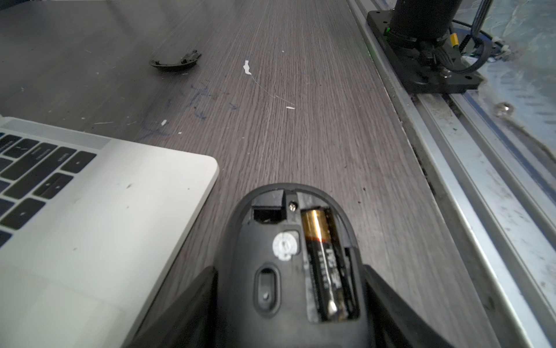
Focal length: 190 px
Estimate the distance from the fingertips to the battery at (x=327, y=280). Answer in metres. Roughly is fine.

0.03

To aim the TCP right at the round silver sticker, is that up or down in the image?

up

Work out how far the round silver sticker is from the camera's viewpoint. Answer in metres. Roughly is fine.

0.08

